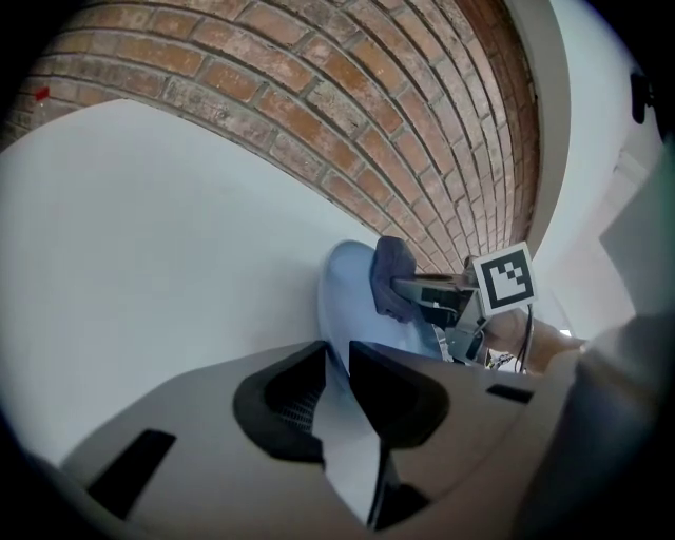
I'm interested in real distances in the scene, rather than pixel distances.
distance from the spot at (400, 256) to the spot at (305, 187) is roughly 9.5 inches
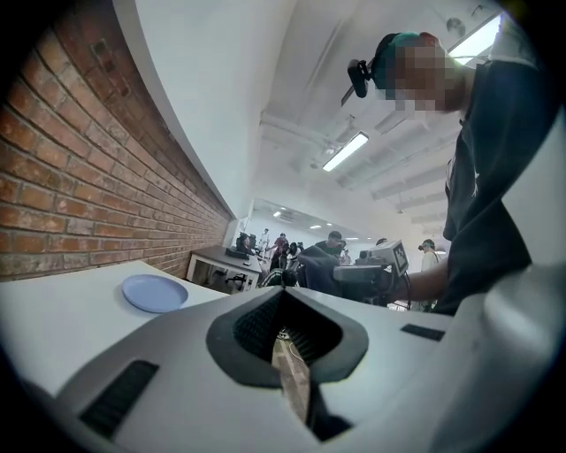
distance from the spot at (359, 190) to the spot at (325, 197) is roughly 46.7 inches
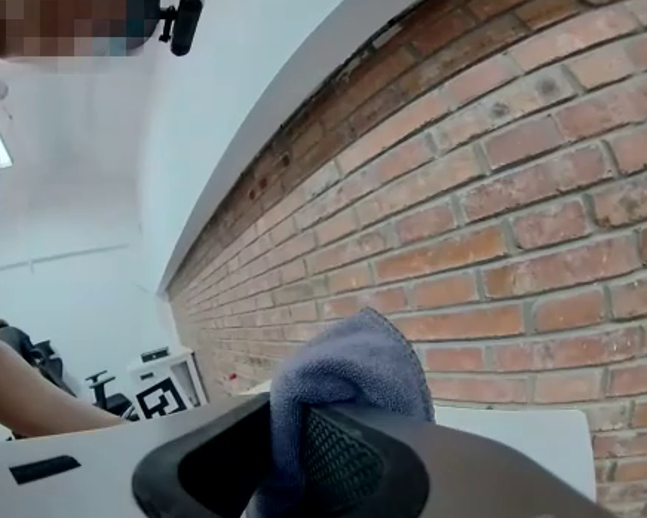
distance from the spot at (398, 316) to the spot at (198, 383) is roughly 76.0 inches
